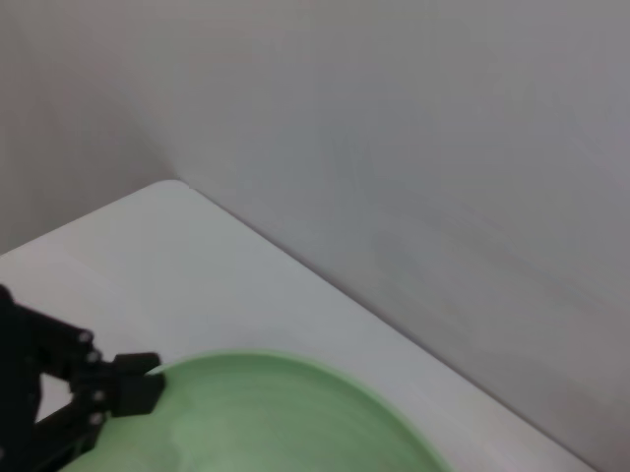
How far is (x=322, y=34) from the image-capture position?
408 mm

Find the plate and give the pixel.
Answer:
(275,413)

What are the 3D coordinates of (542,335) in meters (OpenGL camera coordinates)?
(0.151, -0.067, -0.410)

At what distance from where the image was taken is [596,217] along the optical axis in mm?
333

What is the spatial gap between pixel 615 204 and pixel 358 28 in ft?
0.61

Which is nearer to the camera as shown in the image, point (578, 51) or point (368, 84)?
point (578, 51)

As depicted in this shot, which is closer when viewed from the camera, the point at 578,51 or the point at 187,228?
the point at 578,51

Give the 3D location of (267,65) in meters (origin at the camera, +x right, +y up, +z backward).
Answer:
(-0.043, 0.135, -0.468)

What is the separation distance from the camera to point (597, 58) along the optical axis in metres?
0.29

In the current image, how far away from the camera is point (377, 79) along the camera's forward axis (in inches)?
15.52

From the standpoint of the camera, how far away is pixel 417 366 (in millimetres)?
497

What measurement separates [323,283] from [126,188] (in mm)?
406

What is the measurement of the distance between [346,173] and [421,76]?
121mm

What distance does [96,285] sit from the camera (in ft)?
1.86

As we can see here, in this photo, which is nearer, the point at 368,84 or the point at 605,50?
the point at 605,50

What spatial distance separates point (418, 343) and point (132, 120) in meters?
0.43

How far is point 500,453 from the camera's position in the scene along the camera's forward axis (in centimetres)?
43.8

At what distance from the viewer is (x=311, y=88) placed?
445mm
